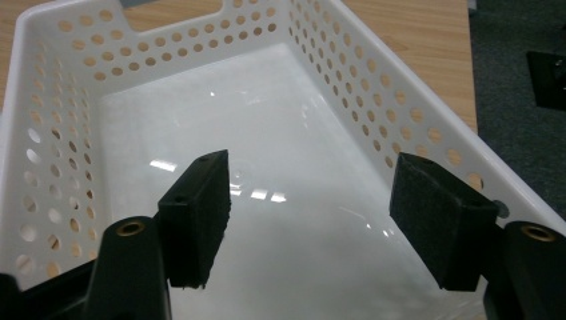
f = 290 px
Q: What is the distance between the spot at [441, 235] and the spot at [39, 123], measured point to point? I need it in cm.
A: Best guess: 22.4 cm.
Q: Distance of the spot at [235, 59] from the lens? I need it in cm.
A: Looks like 29.8 cm.
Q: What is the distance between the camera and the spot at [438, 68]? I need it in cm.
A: Approximately 28.1 cm.
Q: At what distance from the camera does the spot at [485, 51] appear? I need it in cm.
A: The camera is 123.6 cm from the spot at [485, 51].
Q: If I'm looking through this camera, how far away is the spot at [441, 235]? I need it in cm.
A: It's 7.6 cm away.
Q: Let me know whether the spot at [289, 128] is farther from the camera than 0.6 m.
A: Nope
